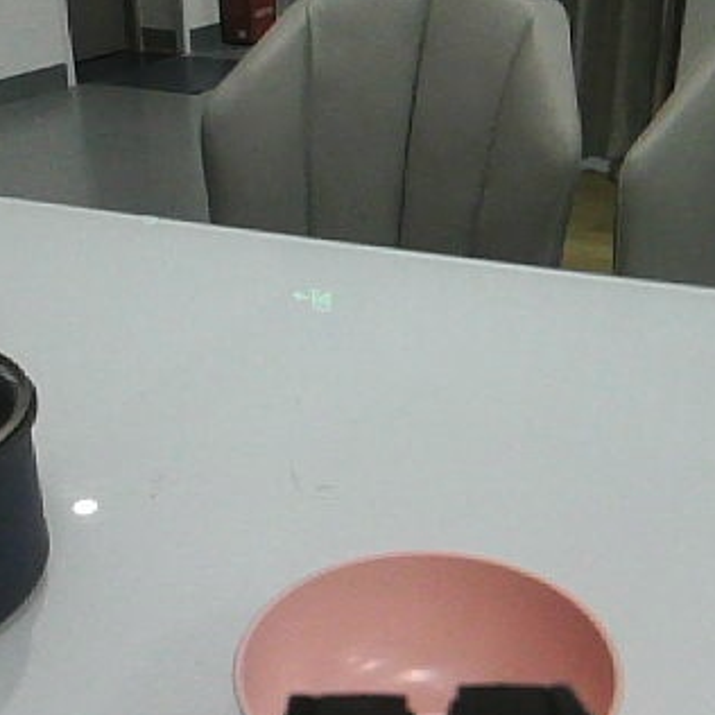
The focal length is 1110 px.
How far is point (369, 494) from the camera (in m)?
0.599
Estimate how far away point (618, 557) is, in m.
0.548
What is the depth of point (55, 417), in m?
0.672
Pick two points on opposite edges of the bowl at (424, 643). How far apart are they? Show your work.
Actual size ≈ 13.3 cm
Opposite edges: (236, 661), (616, 661)
Apparent size = 616 − 236 = 380 px
